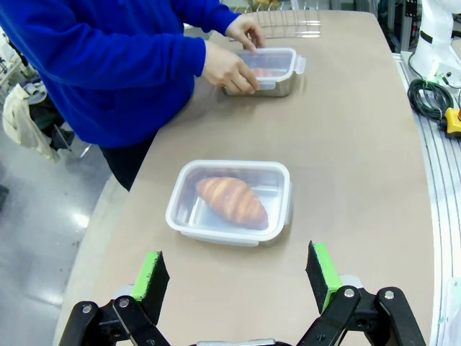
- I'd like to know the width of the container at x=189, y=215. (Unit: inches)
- 5.3 in
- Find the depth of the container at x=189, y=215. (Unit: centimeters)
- 45.5 cm
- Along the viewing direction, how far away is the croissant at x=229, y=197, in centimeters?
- 42.1 cm
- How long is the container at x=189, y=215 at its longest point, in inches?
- 7.6 in
